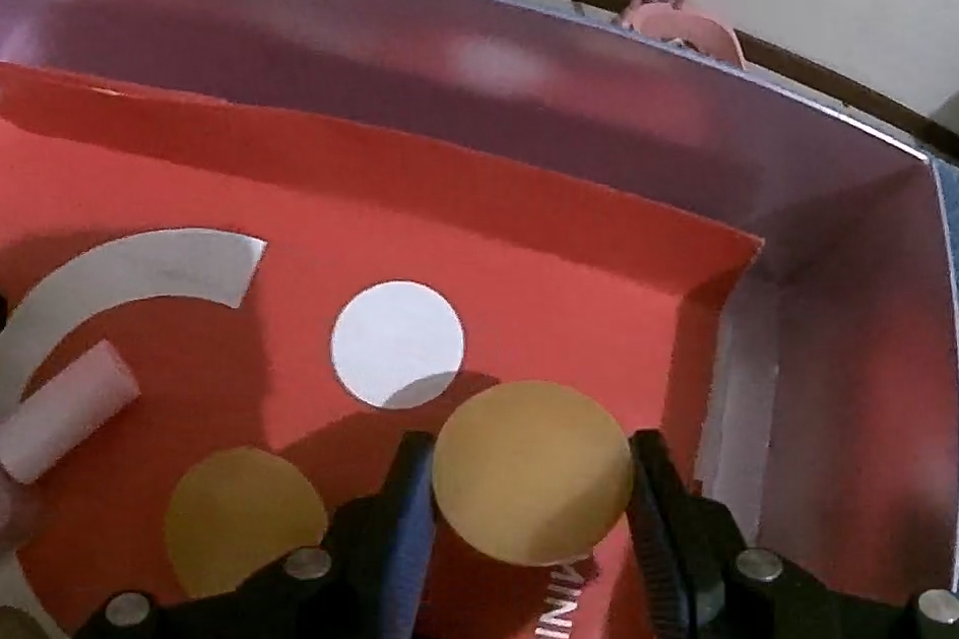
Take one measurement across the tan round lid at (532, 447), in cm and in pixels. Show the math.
True span ≈ 3.4 cm
Endpoints: (532, 382), (532, 565)
Apparent span = 565 - 382 = 183 px
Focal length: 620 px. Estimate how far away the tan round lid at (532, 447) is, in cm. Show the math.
Depth = focal length * true span / apparent span = 620 * 3.4 / 183 = 11.5 cm
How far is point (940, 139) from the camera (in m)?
1.254
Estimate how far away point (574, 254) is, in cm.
15.6
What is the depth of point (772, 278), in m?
0.157
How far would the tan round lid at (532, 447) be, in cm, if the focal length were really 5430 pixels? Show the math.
Depth = focal length * true span / apparent span = 5430 * 3.4 / 183 = 100.9 cm
